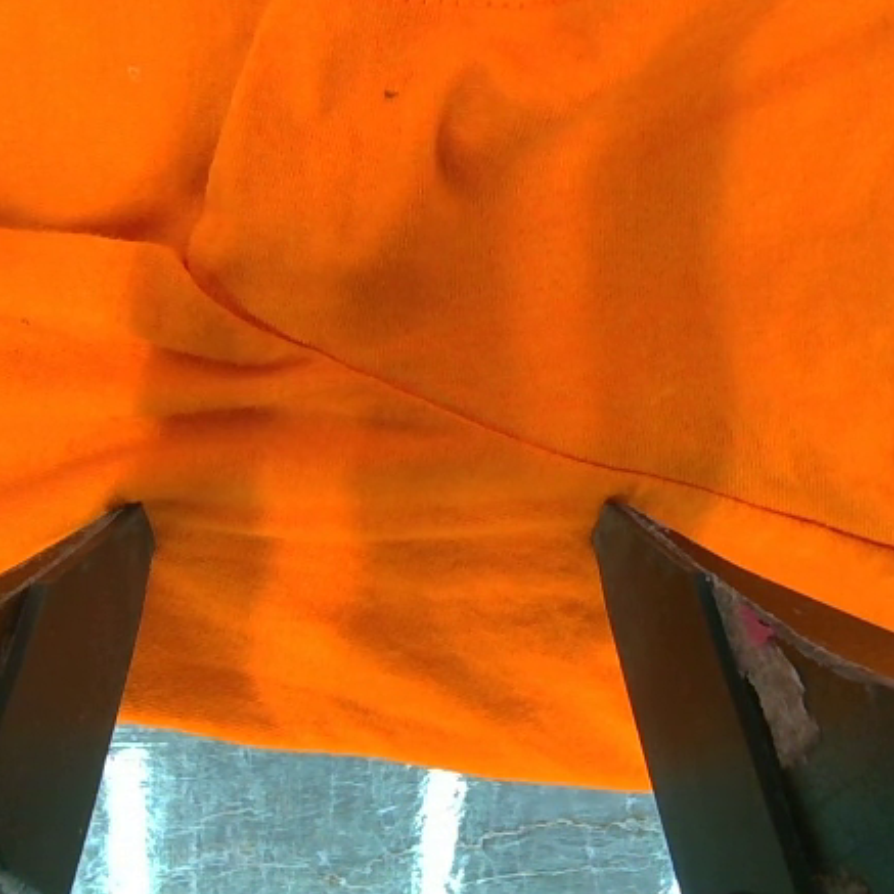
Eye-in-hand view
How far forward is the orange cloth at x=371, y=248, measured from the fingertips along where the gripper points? 2.8 centimeters.
